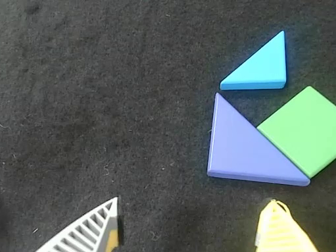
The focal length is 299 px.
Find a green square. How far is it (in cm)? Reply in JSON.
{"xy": [307, 128], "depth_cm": 14.5}
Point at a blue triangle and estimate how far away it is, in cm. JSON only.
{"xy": [261, 69], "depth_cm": 16.3}
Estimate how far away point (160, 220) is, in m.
0.15
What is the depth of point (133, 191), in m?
0.16
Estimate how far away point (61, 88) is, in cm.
19.9
